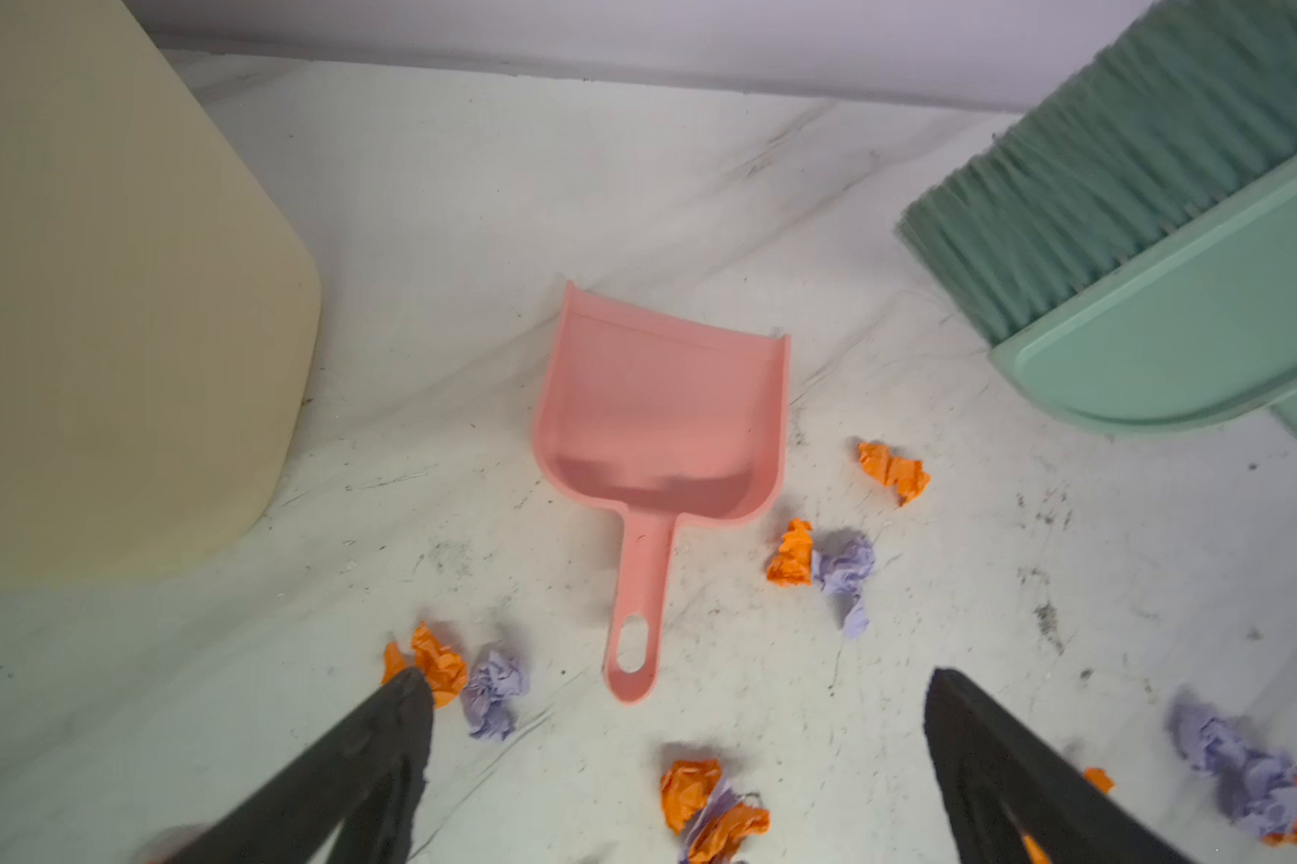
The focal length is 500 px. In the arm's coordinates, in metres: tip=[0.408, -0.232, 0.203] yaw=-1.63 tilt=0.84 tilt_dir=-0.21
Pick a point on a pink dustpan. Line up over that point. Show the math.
Pink dustpan: at (661, 416)
Spot straight below the gripper: (622, 651)
Error right in the image ≈ 0.019 m
Error up in the image ≈ 0.123 m
Image right, in the arm's axes = (cos(yaw), sin(yaw)) = (cos(-1.63), sin(-1.63)) = (-0.059, -0.998)
Image up, in the arm's axes = (-sin(yaw), cos(yaw)) = (0.998, -0.059)
Move = error right × image right + error up × image up = 0.019 × (-0.059, -0.998) + 0.123 × (0.998, -0.059) = (0.122, -0.026) m
New position = tip + move = (0.408, -0.232) + (0.122, -0.026) = (0.530, -0.258) m
Distance to move = √(0.122² + (-0.026)²) = 0.125 m
Lined up before the move (within 0.02 m)? 0.125 ≥ 0.02, so no
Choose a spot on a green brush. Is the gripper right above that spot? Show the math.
Green brush: at (1164, 245)
Spot straight below the gripper: (622, 651)
Error right in the image ≈ 0.152 m
Error up in the image ≈ 0.115 m
Image right, in the arm's axes = (cos(yaw), sin(yaw)) = (cos(-1.63), sin(-1.63)) = (-0.059, -0.998)
Image up, in the arm's axes = (-sin(yaw), cos(yaw)) = (0.998, -0.059)
Move = error right × image right + error up × image up = 0.152 × (-0.059, -0.998) + 0.115 × (0.998, -0.059) = (0.106, -0.158) m
New position = tip + move = (0.408, -0.232) + (0.106, -0.158) = (0.514, -0.390) m
Distance to move = √(0.106² + (-0.158)²) = 0.190 m
Lined up (within 0.02 m)? 0.190 ≥ 0.02, so no
